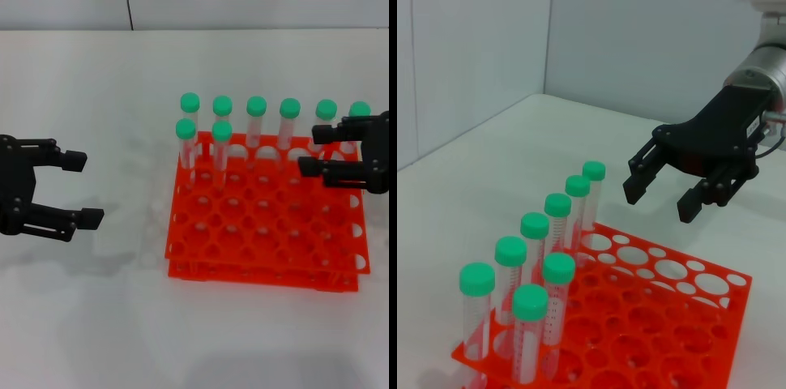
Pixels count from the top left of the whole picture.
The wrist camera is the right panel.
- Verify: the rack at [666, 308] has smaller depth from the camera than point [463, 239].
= yep
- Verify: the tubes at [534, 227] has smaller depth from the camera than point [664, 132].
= yep
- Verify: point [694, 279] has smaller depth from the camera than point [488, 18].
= yep
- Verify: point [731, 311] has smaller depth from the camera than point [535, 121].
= yep
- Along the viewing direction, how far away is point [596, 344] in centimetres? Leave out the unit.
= 33.8
